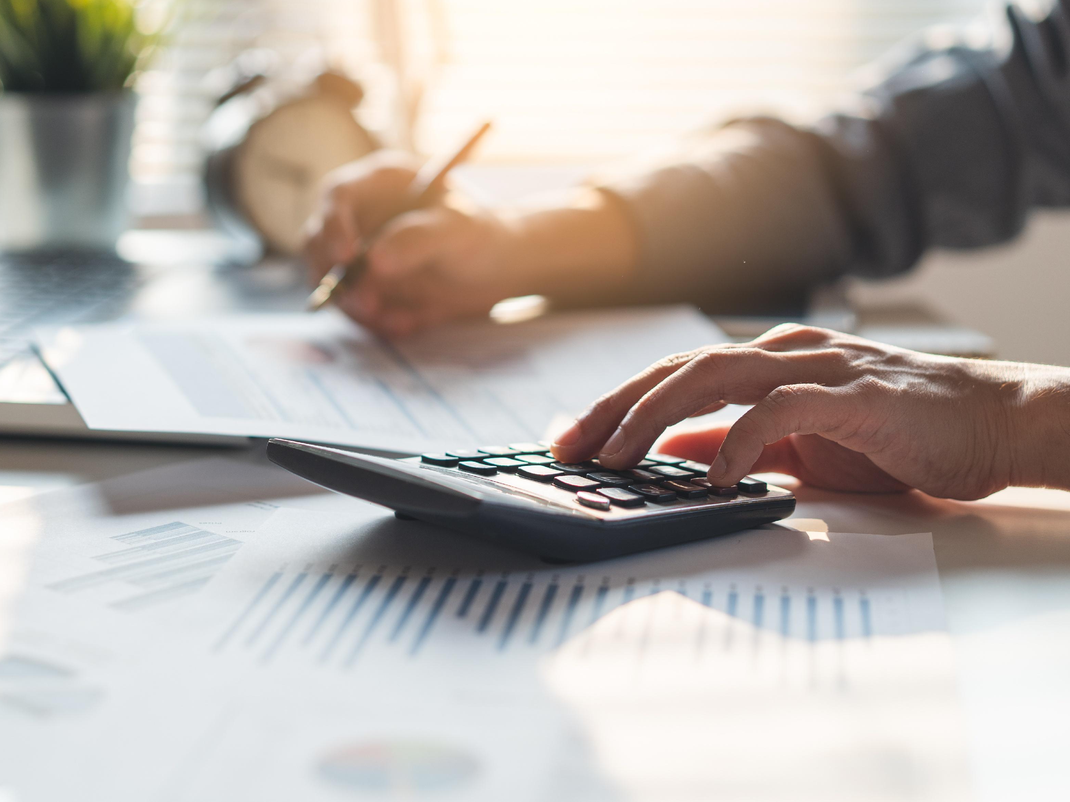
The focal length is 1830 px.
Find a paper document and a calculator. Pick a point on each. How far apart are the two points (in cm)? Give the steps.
Paper document: pixel (362, 374), depth ~ 72.1 cm
Calculator: pixel (546, 497), depth ~ 53.8 cm
Offset across the image ~ 6.7 cm
Depth offset = 72.1 - 53.8 = 18.3 cm
Distance = sqrt(offset across the image**2 + depth offset**2) = sqrt(6.7**2 + 18.3**2) = 19.5 cm
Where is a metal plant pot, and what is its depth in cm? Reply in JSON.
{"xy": [57, 168], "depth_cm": 102.9}
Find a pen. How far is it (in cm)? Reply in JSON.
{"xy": [413, 201], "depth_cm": 86.5}
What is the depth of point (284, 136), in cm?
106.9
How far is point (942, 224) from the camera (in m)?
0.953
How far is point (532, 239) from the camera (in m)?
0.891
